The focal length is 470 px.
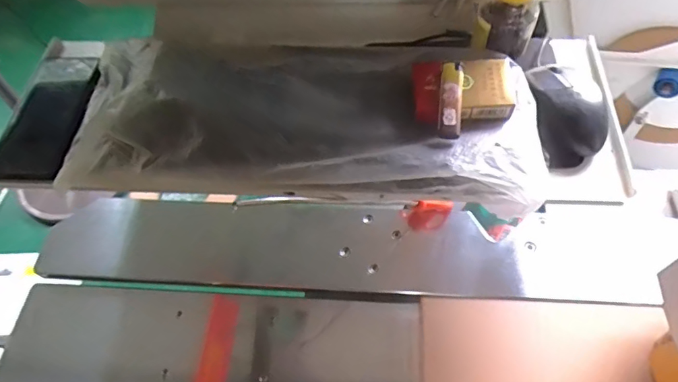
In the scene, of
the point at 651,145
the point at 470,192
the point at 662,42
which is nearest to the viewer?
the point at 470,192

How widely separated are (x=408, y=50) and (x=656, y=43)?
110.6 centimetres

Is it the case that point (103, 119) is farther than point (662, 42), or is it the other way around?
point (662, 42)

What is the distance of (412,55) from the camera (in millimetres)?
520

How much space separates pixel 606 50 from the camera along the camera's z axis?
4.387ft

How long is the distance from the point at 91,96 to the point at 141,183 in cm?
17.3

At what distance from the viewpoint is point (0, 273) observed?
1.26 meters

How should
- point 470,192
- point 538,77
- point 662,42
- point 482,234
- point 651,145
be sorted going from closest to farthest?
point 470,192 < point 538,77 < point 482,234 < point 662,42 < point 651,145

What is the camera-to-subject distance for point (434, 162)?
40.6 centimetres

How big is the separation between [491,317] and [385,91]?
0.893 ft

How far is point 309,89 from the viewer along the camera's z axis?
0.47 meters

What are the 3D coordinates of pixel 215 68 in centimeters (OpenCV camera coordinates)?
(-12.1, -11.9, 45.5)

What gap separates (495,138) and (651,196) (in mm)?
765

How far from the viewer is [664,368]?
0.47 metres

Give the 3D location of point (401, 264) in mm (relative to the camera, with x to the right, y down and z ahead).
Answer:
(78, 93, 587)

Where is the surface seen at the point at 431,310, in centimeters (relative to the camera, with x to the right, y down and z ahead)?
(10.3, 13.2, 51.9)

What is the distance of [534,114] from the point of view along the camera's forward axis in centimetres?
45.3

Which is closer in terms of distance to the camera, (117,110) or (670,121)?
(117,110)

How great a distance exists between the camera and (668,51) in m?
1.26

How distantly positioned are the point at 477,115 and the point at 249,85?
0.22m

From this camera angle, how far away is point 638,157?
146.9 cm

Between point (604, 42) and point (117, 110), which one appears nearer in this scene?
point (117, 110)

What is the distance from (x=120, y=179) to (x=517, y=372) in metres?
0.45
